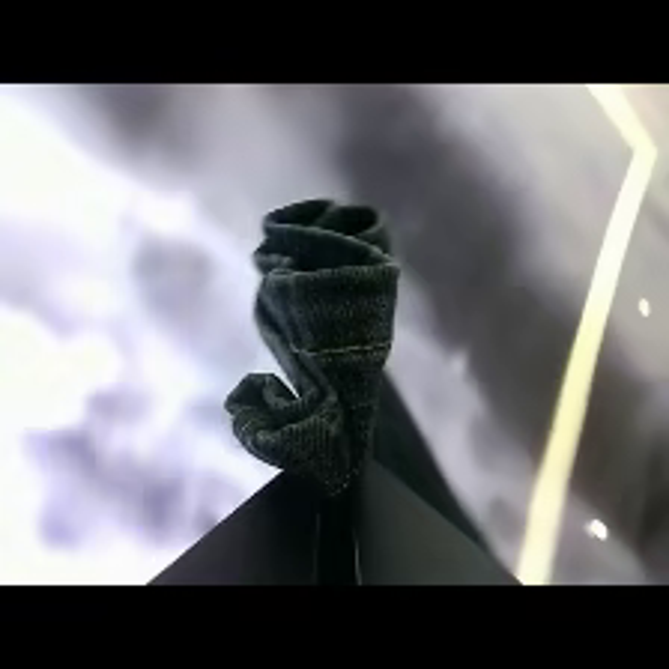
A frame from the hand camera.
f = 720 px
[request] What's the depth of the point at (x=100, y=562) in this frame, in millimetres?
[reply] 273 mm or so.
